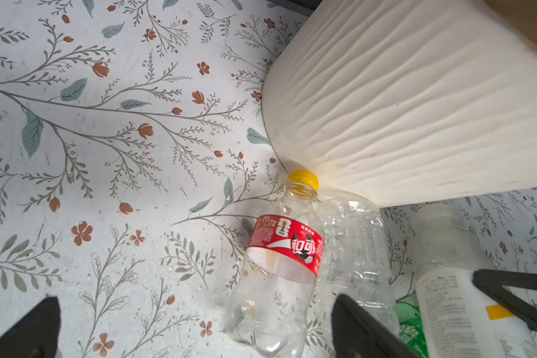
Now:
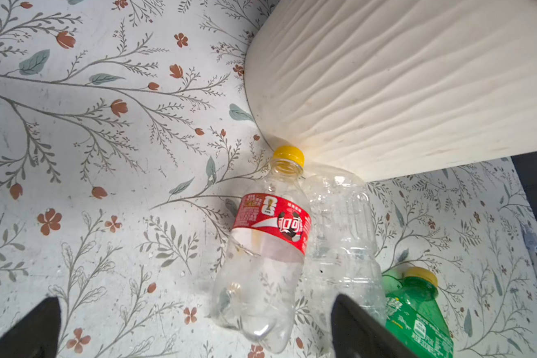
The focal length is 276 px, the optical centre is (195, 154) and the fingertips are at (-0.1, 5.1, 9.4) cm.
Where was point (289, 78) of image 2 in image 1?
[304, 107]
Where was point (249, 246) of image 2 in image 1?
[264, 265]
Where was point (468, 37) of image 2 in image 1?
[470, 80]
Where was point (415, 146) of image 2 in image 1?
[426, 176]
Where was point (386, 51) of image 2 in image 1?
[394, 88]
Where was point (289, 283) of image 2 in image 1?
[302, 303]
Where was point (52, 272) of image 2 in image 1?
[82, 280]
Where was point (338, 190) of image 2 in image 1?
[352, 214]
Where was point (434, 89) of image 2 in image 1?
[440, 124]
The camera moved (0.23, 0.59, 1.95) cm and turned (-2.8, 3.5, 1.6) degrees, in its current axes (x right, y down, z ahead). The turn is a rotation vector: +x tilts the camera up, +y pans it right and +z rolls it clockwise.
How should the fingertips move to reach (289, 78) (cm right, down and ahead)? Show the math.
Match in image 1: (304, 107)
Lens distortion: small, but non-square pixels can throw off triangulation
Depth ≈ 25.1 cm
Right of the camera ≈ 8.6 cm
Down from the camera ≈ -6.4 cm
From the fingertips = (right, down, depth) - fingertips = (8.6, -6.4, 25.1) - (-0.1, 5.1, 9.4) = (8.7, -11.5, 15.7) cm
Is that point where the fingertips would close? no
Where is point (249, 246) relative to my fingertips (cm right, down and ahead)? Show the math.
Match in image 1: (264, 265)
Lens distortion: small
With the camera's turn undone = (264, 265) rotated by (2.8, -3.5, -1.6) degrees = (248, 247)
Shift in x = 248 - 249 = -1 px, too small to triangulate
Depth ≈ 21.6 cm
Right of the camera ≈ 4.3 cm
Down from the camera ≈ 6.7 cm
From the fingertips = (right, down, depth) - fingertips = (4.3, 6.7, 21.6) - (-0.1, 5.1, 9.4) = (4.4, 1.6, 12.2) cm
Is that point where the fingertips would close? no
